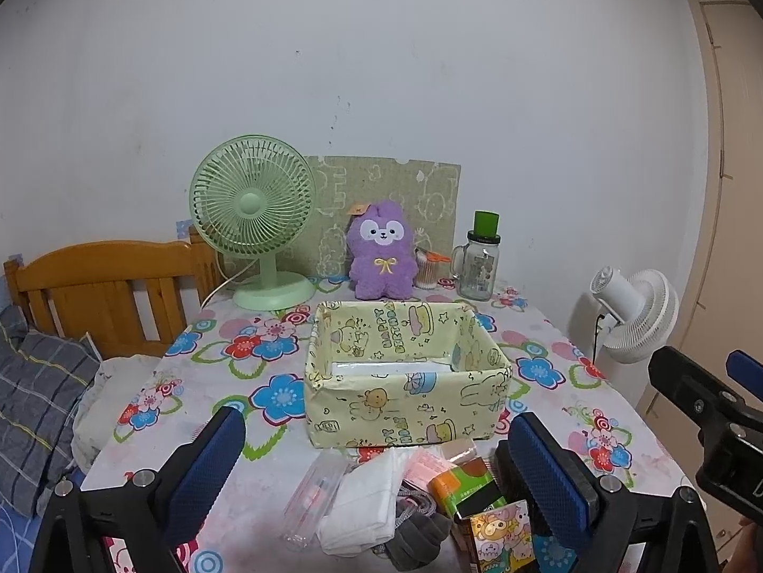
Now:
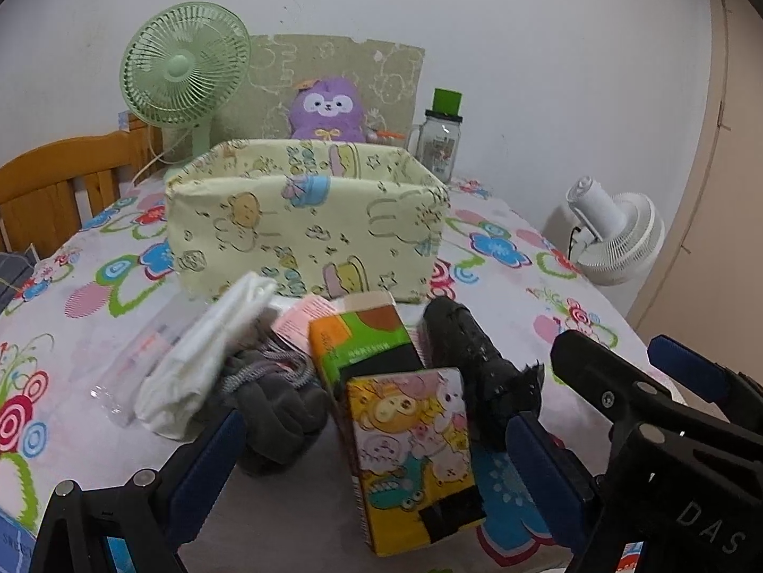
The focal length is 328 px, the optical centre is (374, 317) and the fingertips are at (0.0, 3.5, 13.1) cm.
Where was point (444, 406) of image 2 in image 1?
[519, 521]
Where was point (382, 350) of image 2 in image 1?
[478, 489]
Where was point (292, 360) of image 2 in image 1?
[417, 497]
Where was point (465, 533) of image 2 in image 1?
out of view
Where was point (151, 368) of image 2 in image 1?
[321, 514]
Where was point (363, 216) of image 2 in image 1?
[457, 396]
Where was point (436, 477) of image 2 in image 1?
[516, 558]
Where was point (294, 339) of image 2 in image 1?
[416, 482]
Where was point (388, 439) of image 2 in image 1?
[492, 543]
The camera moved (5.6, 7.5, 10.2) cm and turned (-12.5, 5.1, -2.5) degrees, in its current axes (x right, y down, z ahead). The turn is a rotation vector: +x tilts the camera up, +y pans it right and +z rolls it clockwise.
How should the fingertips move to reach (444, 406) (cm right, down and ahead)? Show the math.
Same point in image 1: (519, 521)
Lens distortion: too large to triangulate
Depth by eye ≈ 13.3 cm
Right of the camera ≈ 2.9 cm
Down from the camera ≈ 3.8 cm
From the fingertips = (right, down, depth) − fingertips = (2.9, 3.8, 13.3) − (0.0, 3.5, 13.1) = (2.9, 0.3, 0.2) cm
Would closing now pinch that exact spot? maybe
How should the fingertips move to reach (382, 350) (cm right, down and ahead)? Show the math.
Same point in image 1: (478, 489)
Lens distortion: too large to triangulate
Depth by eye ≈ 16.8 cm
Right of the camera = (x − centre x) × depth / focal length = (382 − 374) × 16.8 / 328 = 0.4 cm
Down from the camera = (y − centre y) × depth / focal length = (350 − 317) × 16.8 / 328 = 1.7 cm
From the fingertips = (right, down, depth) − fingertips = (0.4, 1.7, 16.8) − (0.0, 3.5, 13.1) = (0.4, -1.8, 3.7) cm
Would closing now pinch that exact spot? no
